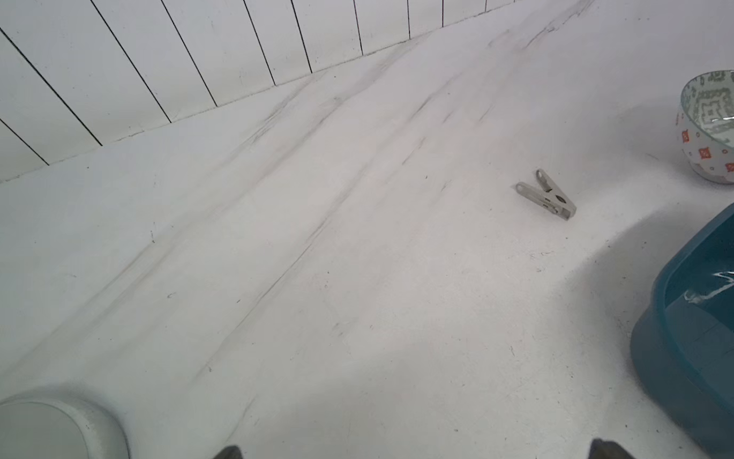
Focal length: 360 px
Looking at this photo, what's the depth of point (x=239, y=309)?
It's about 29.3 cm away.

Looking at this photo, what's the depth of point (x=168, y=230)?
It's about 35.2 cm away.

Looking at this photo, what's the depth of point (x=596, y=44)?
It's about 44.1 cm away.

